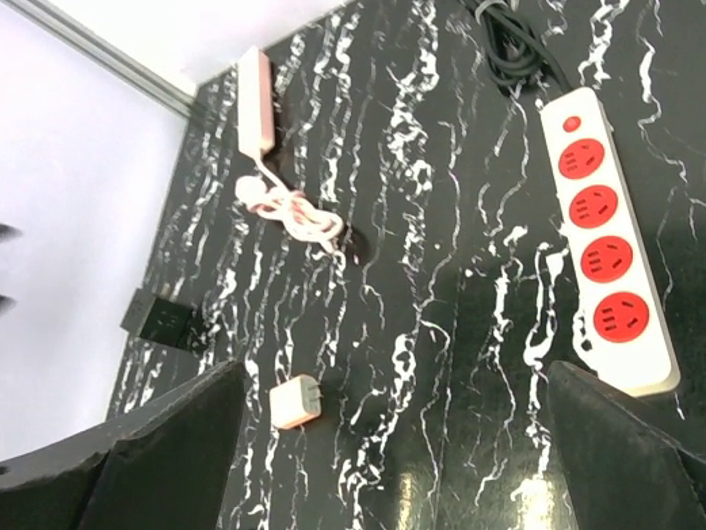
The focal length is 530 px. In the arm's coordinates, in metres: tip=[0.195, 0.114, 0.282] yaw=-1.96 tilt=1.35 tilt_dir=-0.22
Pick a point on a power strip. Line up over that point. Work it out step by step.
Power strip: at (633, 358)
Where the gripper would land: (643, 472)
Error right in the picture ≈ 0.014 m
Error up in the picture ≈ 0.068 m
Picture right, in the arm's axes = (cos(yaw), sin(yaw)) = (cos(-1.96), sin(-1.96)) = (-0.379, -0.925)
Picture up, in the arm's axes = (-sin(yaw), cos(yaw)) = (0.925, -0.379)
Move = error right × picture right + error up × picture up = 0.014 × (-0.379, -0.925) + 0.068 × (0.925, -0.379) = (0.058, -0.039) m
Target = tip + move = (0.195, 0.114) + (0.058, -0.039) = (0.253, 0.075) m
Distance to move = √(0.058² + (-0.039)²) = 0.070 m
Lined up before the move (within 0.02 m)? 0.070 ≥ 0.02, so no
